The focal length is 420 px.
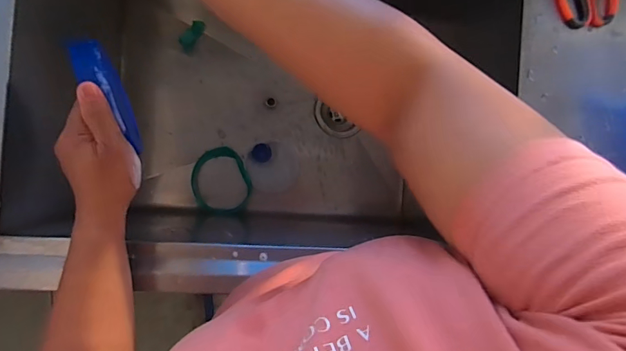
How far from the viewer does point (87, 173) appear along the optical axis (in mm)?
364

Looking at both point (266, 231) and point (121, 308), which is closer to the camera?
point (121, 308)

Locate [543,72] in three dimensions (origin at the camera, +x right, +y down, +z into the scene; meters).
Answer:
(0.302, -0.134, 0.545)

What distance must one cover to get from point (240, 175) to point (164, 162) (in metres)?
0.370

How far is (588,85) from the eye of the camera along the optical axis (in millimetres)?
564

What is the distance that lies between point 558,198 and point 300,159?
0.697 meters

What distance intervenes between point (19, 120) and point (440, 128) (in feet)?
1.511

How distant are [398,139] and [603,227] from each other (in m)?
0.131

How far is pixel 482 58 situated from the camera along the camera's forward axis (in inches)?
24.96

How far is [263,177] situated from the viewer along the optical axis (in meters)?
0.882

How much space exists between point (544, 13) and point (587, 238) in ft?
1.571

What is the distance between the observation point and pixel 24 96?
472 mm

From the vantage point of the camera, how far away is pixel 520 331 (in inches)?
7.03

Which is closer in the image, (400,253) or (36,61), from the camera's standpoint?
(400,253)

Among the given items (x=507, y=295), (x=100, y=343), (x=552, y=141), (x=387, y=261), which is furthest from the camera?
(x=100, y=343)

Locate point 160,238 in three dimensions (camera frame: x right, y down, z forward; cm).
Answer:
(-30.5, 12.6, 83.1)

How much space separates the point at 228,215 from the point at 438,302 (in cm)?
68.5

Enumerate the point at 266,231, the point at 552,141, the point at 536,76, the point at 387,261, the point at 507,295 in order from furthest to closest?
1. the point at 266,231
2. the point at 536,76
3. the point at 387,261
4. the point at 552,141
5. the point at 507,295

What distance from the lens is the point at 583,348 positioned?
15.4 cm

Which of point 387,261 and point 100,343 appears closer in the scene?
point 387,261

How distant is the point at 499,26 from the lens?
58.8 cm

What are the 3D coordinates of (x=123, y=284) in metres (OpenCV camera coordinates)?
(-0.177, 0.102, 0.390)

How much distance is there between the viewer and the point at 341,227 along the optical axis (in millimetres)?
915
